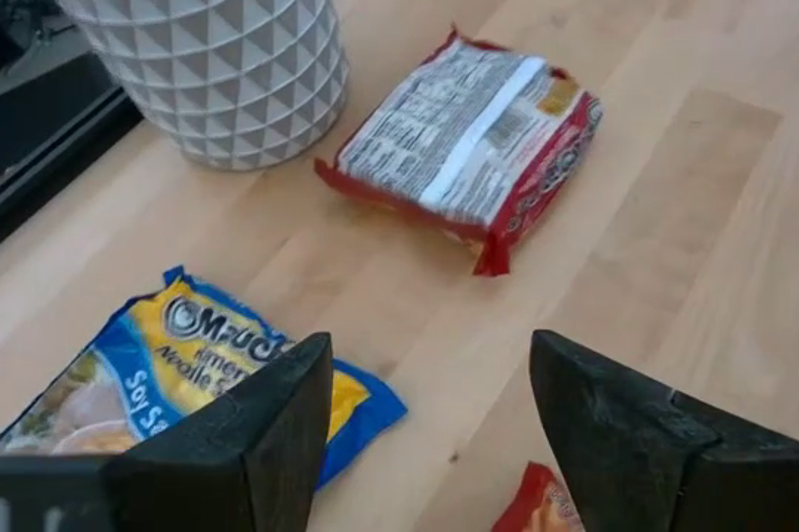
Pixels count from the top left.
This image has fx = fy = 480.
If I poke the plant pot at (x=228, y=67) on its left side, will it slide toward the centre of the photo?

Yes.

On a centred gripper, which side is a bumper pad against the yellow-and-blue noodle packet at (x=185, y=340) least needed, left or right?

Right.

